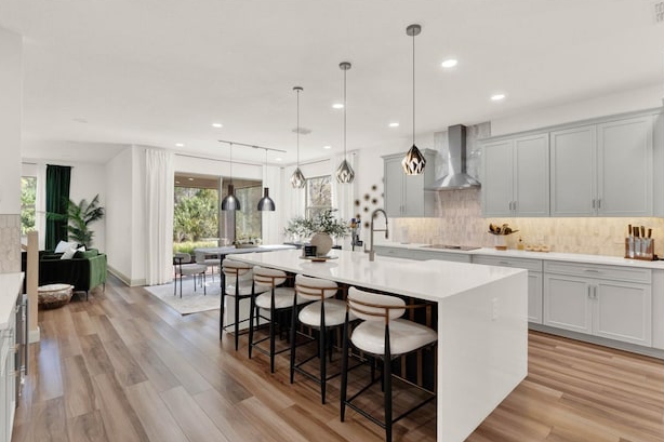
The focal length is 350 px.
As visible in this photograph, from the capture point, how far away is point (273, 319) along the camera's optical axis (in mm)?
2980

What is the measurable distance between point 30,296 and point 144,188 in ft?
11.7

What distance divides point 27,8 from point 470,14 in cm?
313

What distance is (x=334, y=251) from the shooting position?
463 cm

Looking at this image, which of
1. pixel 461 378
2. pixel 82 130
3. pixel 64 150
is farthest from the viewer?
pixel 64 150

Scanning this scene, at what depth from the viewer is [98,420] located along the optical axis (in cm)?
234

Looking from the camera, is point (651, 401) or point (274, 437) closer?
point (274, 437)

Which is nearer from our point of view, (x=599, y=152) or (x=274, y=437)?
(x=274, y=437)

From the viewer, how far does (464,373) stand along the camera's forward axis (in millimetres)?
2097

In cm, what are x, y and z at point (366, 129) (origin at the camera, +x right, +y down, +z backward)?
(55, -148, -559)

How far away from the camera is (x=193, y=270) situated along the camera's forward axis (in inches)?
237

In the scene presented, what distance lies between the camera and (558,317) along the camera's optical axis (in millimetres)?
3945

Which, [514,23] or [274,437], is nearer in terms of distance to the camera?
[274,437]

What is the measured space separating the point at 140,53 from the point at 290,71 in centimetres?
133

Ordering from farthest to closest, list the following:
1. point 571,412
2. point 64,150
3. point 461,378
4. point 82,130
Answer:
1. point 64,150
2. point 82,130
3. point 571,412
4. point 461,378

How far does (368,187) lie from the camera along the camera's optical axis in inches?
272

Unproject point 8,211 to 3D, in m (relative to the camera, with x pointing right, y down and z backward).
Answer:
(-2.73, -0.08, -2.89)

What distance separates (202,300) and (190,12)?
4.29 metres

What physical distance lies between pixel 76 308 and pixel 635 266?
7.13 m

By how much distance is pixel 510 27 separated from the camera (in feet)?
8.64

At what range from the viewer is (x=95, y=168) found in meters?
9.18

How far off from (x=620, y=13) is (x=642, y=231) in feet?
7.95

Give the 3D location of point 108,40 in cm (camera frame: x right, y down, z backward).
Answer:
(-183, -148, -283)
